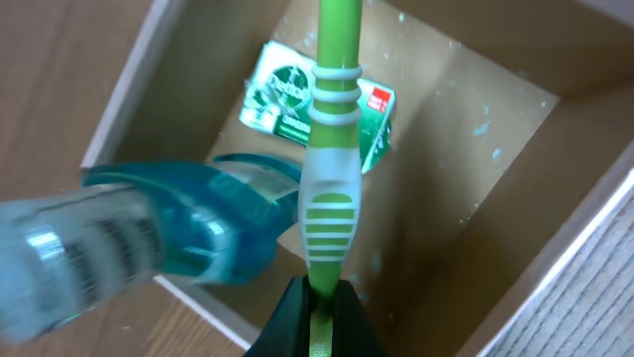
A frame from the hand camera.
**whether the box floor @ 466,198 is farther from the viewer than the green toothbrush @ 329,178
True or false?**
true

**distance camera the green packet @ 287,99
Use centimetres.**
19.6 centimetres

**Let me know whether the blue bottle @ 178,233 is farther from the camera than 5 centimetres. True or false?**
true

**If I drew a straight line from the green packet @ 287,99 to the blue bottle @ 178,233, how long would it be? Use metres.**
0.118 metres

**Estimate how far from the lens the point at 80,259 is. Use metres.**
0.073 metres

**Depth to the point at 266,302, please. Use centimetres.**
16.8 centimetres

